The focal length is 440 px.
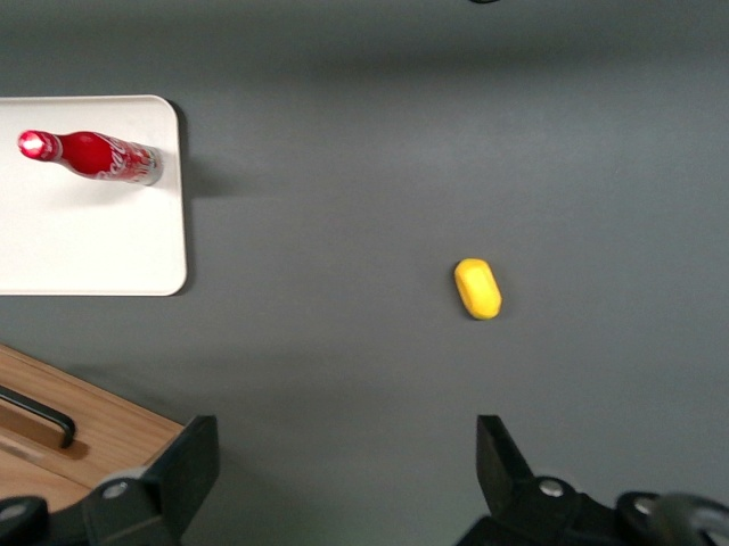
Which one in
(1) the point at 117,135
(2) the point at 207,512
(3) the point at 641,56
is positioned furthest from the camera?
(2) the point at 207,512

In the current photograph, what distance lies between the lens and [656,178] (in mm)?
557

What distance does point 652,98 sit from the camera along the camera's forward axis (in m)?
0.55

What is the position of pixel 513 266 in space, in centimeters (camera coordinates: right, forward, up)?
(18.9, 58.1, 0.9)

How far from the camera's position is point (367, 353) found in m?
0.61

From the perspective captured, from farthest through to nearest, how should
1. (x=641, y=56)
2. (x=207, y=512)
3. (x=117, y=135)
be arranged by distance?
(x=207, y=512), (x=117, y=135), (x=641, y=56)

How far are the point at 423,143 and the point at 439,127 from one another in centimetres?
2.8

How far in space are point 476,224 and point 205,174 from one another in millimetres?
367

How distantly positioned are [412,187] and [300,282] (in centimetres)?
19.8

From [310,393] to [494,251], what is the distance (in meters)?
0.32

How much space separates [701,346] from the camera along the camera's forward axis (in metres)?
0.58

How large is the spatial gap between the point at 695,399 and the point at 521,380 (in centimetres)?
23.8

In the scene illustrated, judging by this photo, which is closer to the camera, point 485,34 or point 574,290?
point 485,34

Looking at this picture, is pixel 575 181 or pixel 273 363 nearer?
pixel 575 181

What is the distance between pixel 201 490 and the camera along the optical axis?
12.5cm

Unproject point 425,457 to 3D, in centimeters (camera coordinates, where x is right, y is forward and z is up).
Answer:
(7.9, 62.3, -26.3)

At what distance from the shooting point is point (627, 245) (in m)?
0.57

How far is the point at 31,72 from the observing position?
581 millimetres

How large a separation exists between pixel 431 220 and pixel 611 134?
251 mm

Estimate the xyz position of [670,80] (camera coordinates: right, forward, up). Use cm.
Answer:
(37.4, 54.2, 24.2)

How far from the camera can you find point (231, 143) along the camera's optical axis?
22.82 inches

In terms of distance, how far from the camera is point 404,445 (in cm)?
62.1
